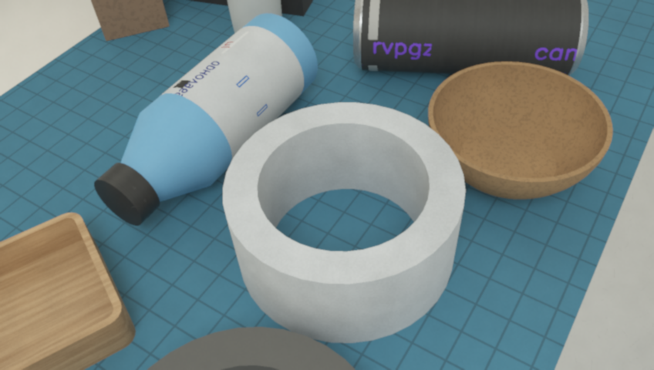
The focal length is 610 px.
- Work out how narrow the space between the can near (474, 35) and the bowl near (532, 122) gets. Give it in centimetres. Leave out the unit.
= 1.8
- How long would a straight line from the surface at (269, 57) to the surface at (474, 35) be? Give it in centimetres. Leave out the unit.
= 11.9
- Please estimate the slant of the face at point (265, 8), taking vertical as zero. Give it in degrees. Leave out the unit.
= 1
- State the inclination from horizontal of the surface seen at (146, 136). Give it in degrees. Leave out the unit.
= 25
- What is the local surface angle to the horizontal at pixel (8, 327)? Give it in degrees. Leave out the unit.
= 0
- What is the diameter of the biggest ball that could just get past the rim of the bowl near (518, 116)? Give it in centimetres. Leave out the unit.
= 8.5
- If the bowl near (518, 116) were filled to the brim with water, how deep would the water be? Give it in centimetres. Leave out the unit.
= 3.2
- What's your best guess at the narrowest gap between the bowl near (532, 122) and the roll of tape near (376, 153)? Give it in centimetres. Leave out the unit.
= 0.5
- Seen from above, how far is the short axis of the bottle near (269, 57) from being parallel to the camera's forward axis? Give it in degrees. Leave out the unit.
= 58
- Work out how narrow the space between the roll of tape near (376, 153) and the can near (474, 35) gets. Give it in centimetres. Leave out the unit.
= 7.1
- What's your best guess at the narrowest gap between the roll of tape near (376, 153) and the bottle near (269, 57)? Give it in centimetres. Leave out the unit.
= 1.9
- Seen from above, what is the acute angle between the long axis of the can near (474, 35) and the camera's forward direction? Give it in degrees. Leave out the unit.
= 80
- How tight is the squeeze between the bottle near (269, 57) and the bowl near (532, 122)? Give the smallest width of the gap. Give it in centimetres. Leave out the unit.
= 7.6
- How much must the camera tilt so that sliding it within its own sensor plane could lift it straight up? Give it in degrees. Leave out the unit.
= 48
